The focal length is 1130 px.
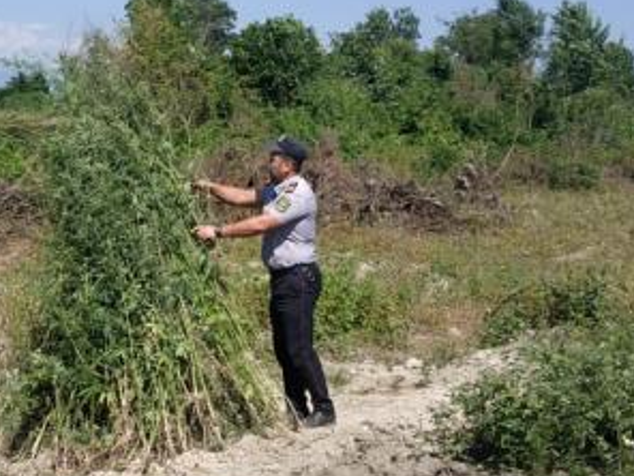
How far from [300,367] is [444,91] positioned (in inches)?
583

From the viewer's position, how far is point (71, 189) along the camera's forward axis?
559 centimetres

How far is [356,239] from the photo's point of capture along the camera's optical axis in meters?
12.5

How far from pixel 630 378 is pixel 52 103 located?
3302 millimetres

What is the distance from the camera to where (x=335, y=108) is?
17911 mm

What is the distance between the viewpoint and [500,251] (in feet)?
40.2

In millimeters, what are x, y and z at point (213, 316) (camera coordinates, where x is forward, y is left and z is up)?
(5852, 539, -405)

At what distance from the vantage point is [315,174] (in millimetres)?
13931

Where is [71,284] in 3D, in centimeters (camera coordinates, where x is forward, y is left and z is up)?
(561, 123, -23)

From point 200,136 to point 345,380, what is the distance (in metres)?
2.73

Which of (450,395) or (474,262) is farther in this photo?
(474,262)

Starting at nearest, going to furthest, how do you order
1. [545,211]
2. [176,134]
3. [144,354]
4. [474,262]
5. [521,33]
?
[144,354] → [176,134] → [474,262] → [545,211] → [521,33]

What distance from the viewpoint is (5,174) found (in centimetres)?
1202

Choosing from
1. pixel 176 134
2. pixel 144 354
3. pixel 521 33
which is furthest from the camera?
pixel 521 33

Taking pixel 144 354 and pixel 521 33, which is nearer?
pixel 144 354

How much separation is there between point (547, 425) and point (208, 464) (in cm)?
167

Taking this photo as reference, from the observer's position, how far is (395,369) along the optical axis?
300 inches

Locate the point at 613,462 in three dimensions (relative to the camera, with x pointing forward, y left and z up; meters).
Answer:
(5.67, -1.42, -1.09)

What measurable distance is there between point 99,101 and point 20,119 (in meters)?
5.79

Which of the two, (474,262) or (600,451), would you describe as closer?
(600,451)

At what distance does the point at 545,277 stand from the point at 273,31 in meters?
9.44

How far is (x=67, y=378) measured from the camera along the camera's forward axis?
5.46m

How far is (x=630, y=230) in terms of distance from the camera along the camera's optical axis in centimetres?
1347
